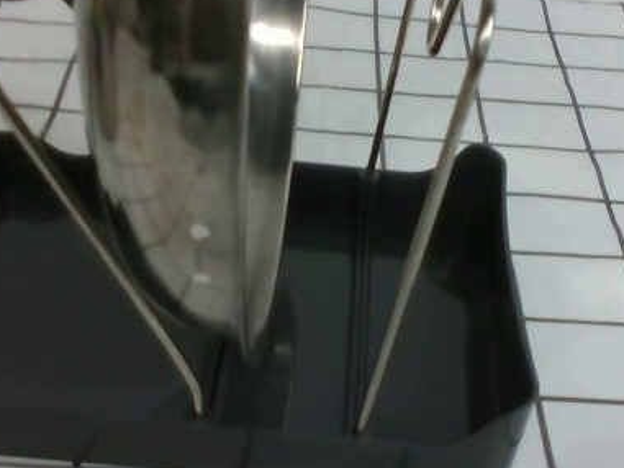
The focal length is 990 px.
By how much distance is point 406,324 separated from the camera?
353 millimetres

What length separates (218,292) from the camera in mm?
232

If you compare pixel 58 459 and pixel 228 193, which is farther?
pixel 58 459

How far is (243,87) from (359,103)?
286mm

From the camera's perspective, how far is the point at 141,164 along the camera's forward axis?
20.9 centimetres

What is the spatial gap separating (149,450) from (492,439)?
0.330ft

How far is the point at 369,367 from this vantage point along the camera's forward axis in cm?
33.6

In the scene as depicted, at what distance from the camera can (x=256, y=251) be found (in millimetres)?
222

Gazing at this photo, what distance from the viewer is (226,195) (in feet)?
0.681

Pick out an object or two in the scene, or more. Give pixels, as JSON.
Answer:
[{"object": "dark grey wavy-edged tray rack", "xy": [403, 275]}, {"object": "domed mirror-polished steel pot lid", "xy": [194, 94]}]

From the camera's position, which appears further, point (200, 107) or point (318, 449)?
point (318, 449)

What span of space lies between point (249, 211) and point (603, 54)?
0.363 metres

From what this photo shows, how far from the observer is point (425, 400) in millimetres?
325

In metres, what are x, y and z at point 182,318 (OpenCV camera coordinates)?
(-0.032, 0.021, 0.251)

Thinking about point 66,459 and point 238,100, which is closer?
point 238,100

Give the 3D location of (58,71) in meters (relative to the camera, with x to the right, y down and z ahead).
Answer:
(-0.117, -0.075, 0.479)

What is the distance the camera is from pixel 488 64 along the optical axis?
507 millimetres

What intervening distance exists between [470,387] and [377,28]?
0.836ft
